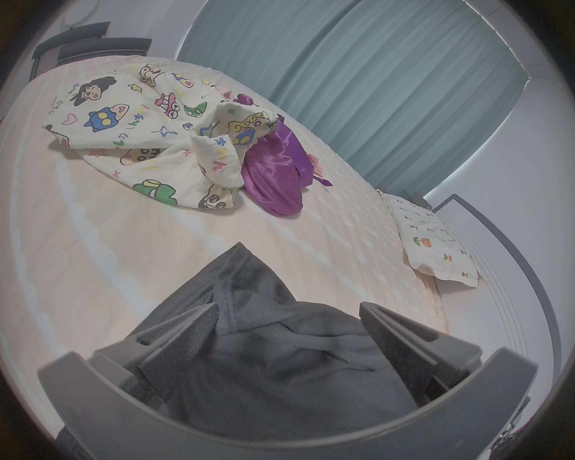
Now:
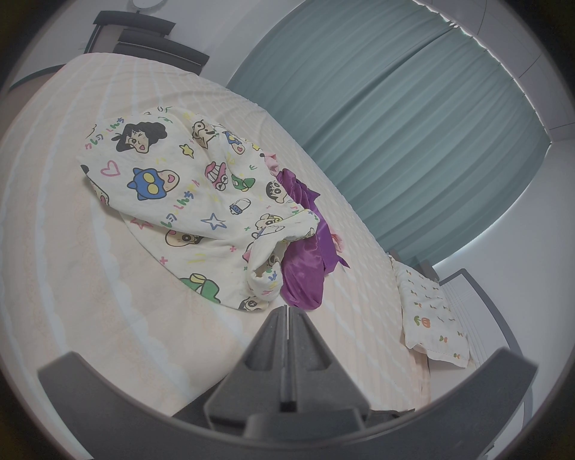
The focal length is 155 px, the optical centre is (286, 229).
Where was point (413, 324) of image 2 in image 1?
[413, 245]
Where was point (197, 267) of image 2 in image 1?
[151, 174]
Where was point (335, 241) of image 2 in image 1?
[312, 163]
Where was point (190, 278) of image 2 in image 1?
[143, 183]
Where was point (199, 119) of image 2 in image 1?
[144, 65]
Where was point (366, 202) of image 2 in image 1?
[344, 143]
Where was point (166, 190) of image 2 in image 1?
[118, 119]
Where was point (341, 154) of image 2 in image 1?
[309, 99]
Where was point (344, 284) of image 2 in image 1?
[329, 201]
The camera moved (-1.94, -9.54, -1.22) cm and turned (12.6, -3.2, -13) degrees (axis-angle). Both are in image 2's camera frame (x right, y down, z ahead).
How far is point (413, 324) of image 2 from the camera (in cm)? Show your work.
Match in image 1: (413, 245)
Lens distortion: too large to triangulate
Depth ≈ 42.4 cm
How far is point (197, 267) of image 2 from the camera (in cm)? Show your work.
Match in image 1: (151, 174)
Lens distortion: too large to triangulate
Depth ≈ 14.6 cm
